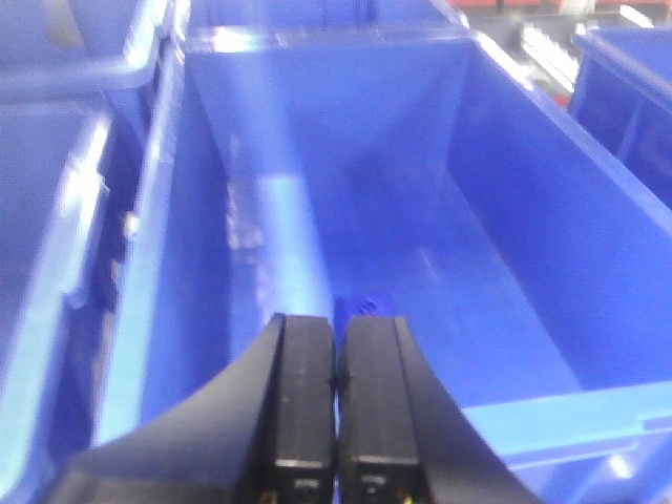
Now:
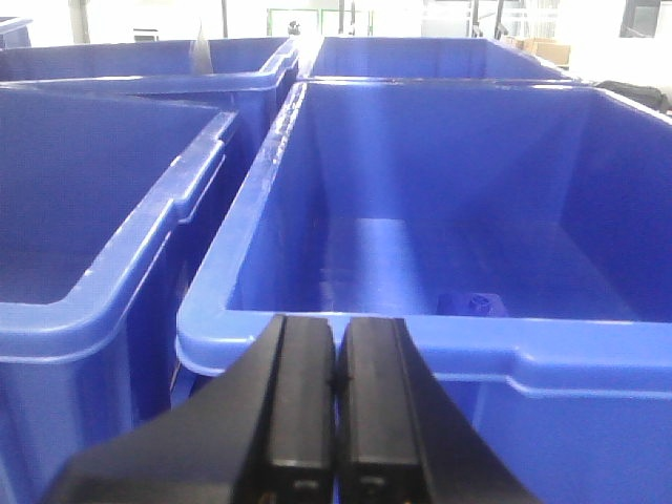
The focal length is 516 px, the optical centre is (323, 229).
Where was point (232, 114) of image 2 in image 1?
[108, 123]
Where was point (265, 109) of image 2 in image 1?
[142, 100]
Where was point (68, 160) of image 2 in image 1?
out of view
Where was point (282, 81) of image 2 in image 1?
[157, 56]
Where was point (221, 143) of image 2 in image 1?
[101, 179]
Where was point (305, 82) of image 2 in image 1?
[182, 50]
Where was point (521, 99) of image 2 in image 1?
[405, 52]
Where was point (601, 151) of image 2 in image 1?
[479, 105]
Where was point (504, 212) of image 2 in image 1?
[396, 159]
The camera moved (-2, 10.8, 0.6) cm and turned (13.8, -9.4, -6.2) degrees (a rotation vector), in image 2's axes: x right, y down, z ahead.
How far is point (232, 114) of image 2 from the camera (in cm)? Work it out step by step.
Same point in image 1: (108, 123)
Lens distortion: small
Corrected for the turn = (108, 123) rotated by (-13.8, 9.4, 6.2) degrees = (211, 234)
Shift in y = 234 − 114 = 120 px
Pixels from centre = 234 − 229 = 5 px
Depth = (focal length × move down − pixels from centre × move ahead) / shift = (516 × 10.8 − 5 × 0.6) / 120 = (5572.8 − 3) / 120 = 5569.8 / 120 = 46.4 cm
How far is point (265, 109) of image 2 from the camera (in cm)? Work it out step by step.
Same point in image 1: (142, 100)
Lens distortion: small
Corrected for the turn = (142, 100) rotated by (-13.8, 9.4, 6.2) degrees = (244, 217)
Shift in y = 217 − 109 = 108 px
Pixels from centre = 217 − 229 = -12 px
Depth = (focal length × move down − pixels from centre × move ahead) / shift = (516 × 10.8 − (-12) × 0.6) / 108 = (5572.8 − (-7.2)) / 108 = 5580 / 108 = 51.7 cm
